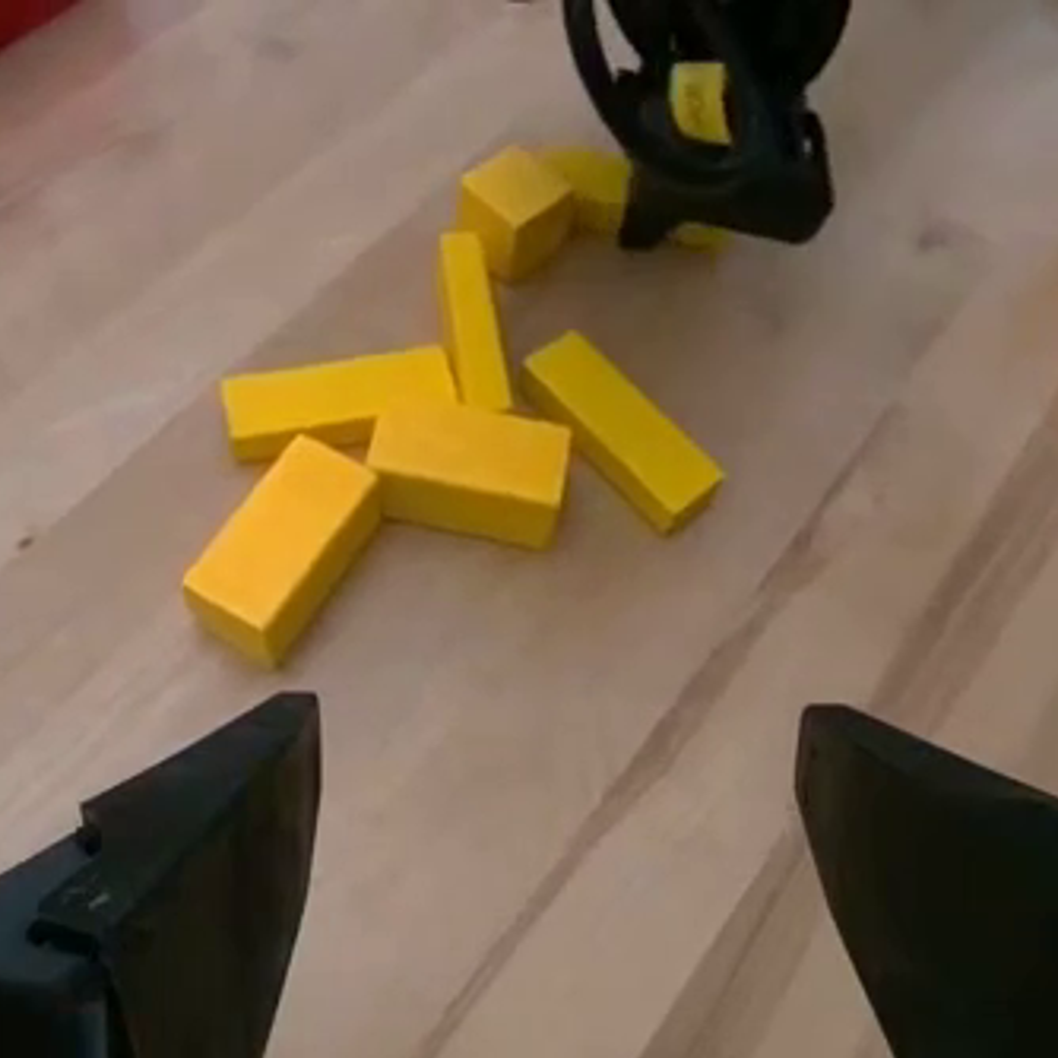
27 millimeters wide hole, the small yellow block seen at column 467, row 460 pass or not
(yes/no) no
Determine the length of the small yellow block seen at column 467, row 460. (in mm) approx. 60 millimeters
